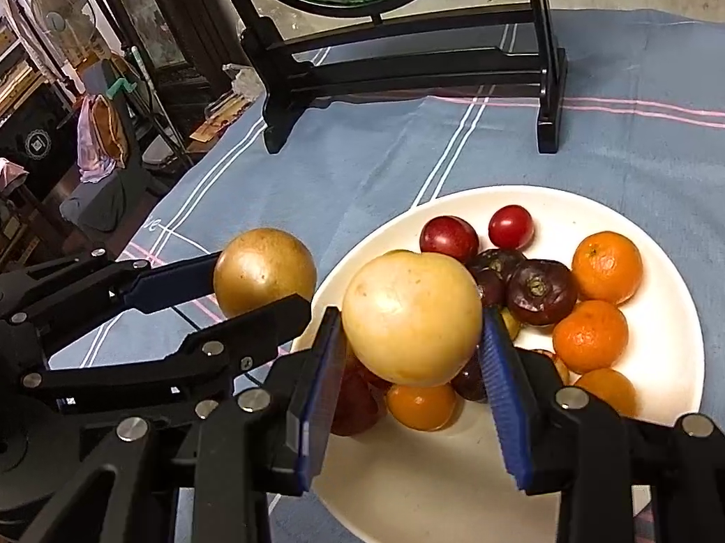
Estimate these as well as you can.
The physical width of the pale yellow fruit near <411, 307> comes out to 4 cm.
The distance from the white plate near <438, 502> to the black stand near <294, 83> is 50 cm.
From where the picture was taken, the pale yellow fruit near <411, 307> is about 10 cm away.
